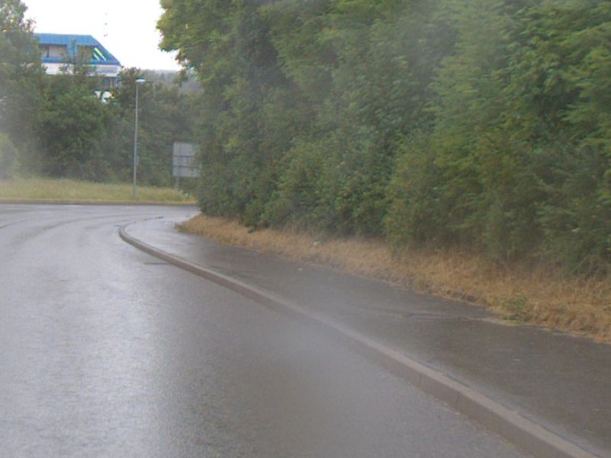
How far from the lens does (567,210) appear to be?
1621cm

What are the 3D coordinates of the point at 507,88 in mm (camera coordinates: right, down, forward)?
(2637, -1778, 18542)

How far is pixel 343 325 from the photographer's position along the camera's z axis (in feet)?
45.7

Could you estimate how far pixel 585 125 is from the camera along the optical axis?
16.7 m

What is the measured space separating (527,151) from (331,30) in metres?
10.9

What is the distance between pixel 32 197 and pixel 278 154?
44.0 metres

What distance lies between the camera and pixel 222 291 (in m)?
19.5

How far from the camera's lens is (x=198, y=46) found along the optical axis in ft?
150

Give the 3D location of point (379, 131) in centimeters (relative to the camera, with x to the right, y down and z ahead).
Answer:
(126, -159, 2388)

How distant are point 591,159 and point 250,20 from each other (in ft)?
69.3

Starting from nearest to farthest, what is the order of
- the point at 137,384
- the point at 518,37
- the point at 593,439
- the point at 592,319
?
the point at 593,439
the point at 137,384
the point at 592,319
the point at 518,37

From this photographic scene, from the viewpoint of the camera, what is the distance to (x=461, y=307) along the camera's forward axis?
1609 centimetres

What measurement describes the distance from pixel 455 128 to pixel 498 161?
1758 millimetres

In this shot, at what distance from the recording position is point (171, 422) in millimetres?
8685

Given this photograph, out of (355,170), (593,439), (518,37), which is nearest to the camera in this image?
(593,439)

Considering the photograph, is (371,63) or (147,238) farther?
(147,238)

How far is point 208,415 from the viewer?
904cm

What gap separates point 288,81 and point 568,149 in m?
20.2

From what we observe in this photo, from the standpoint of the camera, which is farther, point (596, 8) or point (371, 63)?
point (371, 63)

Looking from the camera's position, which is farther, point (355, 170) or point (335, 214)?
point (335, 214)

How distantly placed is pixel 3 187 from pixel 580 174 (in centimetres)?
6186

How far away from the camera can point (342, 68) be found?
2795 centimetres

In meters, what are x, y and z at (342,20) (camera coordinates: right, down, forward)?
(0.74, -4.03, 28.07)
